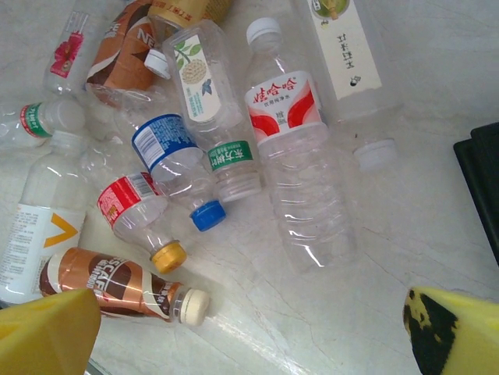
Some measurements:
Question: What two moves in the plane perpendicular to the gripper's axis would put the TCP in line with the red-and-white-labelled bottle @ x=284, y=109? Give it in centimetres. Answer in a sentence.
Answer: To center the red-and-white-labelled bottle @ x=284, y=109 on the tool axis, the gripper moves 2.8 centimetres to the right and 2.2 centimetres up.

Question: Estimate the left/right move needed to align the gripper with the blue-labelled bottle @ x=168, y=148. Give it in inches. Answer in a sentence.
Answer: Relative to the jaws, the side-to-side position of the blue-labelled bottle @ x=168, y=148 is 2.9 inches to the left.

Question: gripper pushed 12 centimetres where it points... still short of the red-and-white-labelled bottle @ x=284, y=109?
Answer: yep

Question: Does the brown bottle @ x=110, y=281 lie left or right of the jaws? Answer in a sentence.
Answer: In this image, the brown bottle @ x=110, y=281 sits on the gripper's left.

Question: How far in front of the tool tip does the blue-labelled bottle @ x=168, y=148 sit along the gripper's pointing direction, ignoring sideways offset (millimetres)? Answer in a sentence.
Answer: Measured along the approach axis, the fingertips are short of the blue-labelled bottle @ x=168, y=148 by 199 millimetres.

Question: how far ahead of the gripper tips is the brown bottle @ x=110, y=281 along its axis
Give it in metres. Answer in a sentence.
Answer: The forward offset of the brown bottle @ x=110, y=281 from the gripper's fingertips along the approach axis is 0.148 metres.

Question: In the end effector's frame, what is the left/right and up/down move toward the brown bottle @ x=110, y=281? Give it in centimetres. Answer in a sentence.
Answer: In the tool frame, pointing the fingers straight at the brown bottle @ x=110, y=281 calls for a shift of 12.9 centimetres to the left and 13.1 centimetres down.

